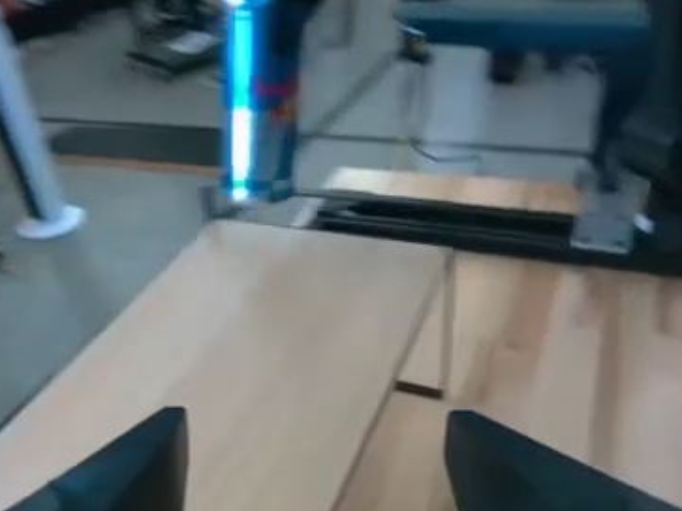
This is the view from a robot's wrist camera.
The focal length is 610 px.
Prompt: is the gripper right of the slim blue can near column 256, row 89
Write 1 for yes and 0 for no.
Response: 1

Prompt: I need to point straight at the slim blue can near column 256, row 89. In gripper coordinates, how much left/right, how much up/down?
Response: left 1.5 cm, up 6.7 cm

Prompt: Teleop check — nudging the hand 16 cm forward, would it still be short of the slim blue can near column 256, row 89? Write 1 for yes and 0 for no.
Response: 1

